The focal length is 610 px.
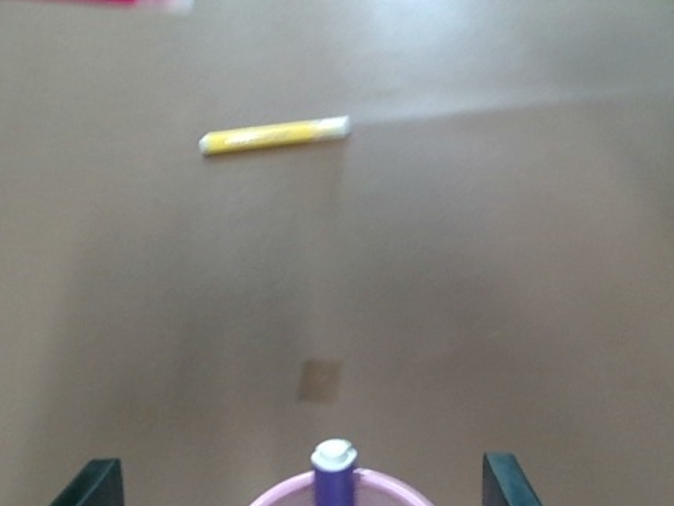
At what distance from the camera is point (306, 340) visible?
39.9cm

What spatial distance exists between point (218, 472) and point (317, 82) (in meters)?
0.427

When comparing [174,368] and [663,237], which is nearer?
[174,368]

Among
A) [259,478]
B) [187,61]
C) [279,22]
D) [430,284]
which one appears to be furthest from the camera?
[279,22]

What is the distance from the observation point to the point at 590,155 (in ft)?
1.709

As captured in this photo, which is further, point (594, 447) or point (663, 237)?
point (663, 237)

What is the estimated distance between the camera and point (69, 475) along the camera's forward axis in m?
0.342

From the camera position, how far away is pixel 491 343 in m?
0.388

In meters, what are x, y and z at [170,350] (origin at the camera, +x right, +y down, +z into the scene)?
(-0.109, 0.063, 0.399)

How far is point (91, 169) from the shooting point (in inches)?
21.59

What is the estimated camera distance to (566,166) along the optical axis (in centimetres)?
51.2

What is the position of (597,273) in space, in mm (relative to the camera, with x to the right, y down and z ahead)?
(183, 14, 424)

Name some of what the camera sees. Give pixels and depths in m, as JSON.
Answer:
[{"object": "yellow pen", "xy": [276, 137], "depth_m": 0.558}]

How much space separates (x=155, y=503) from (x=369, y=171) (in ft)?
1.013

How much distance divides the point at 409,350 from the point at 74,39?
24.21 inches

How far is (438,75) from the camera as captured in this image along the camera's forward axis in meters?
0.634

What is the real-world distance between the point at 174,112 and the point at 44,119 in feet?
0.442

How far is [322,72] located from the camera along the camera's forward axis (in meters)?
0.653
